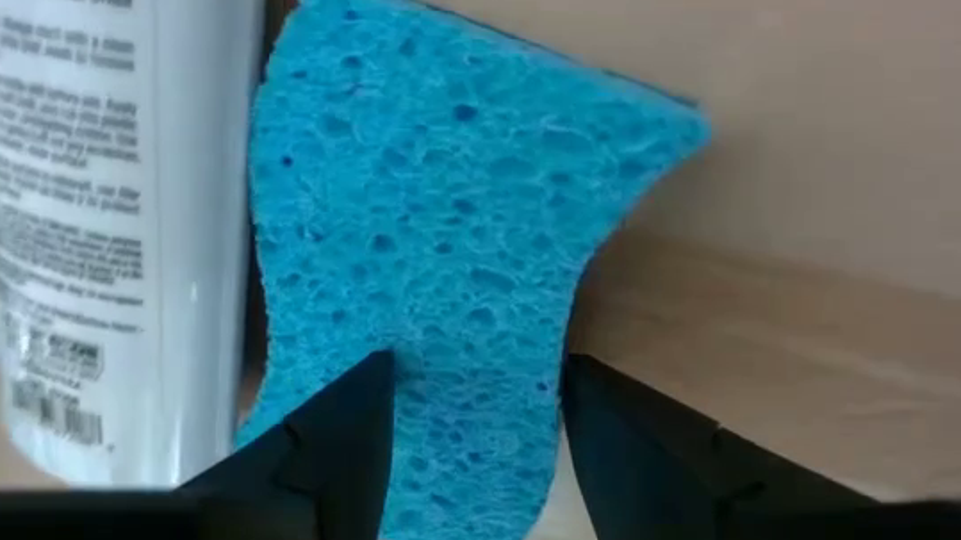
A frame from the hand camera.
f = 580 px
When the small white bottle seen at column 107, row 40 is spotted before the blue sponge during a straight side-to-side glance across the photo, toward which side, left or right, is the glance moving?
[1] left [2] right
Answer: 2
Scanning the photo from left to right, which object comes up first: the small white bottle seen at column 107, row 40 or the blue sponge?
[1] the small white bottle [2] the blue sponge
Answer: 1
